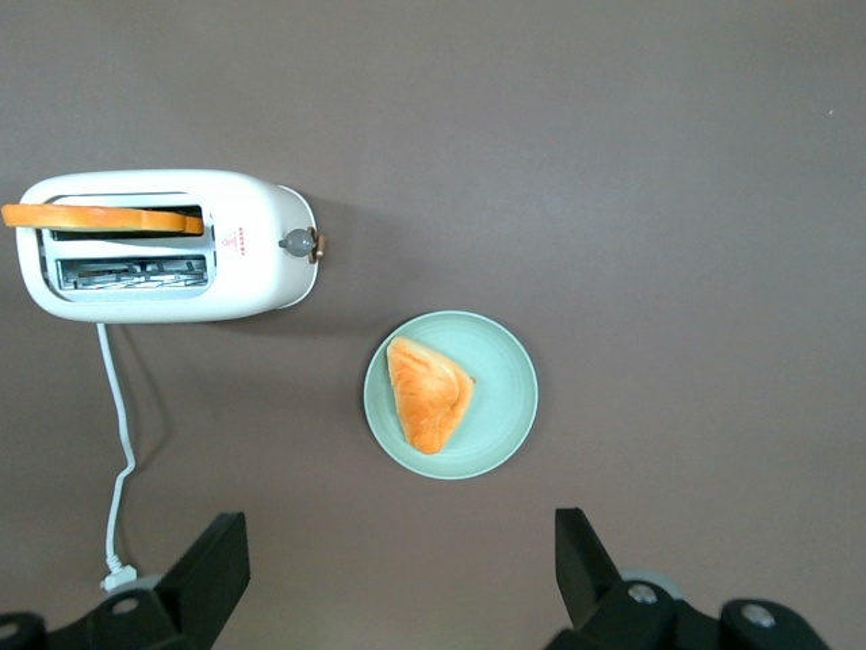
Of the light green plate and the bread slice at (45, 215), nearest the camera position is the bread slice.
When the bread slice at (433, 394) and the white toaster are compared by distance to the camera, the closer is the white toaster.
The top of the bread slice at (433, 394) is 4 cm above the table.
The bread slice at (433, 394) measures 9 cm across.
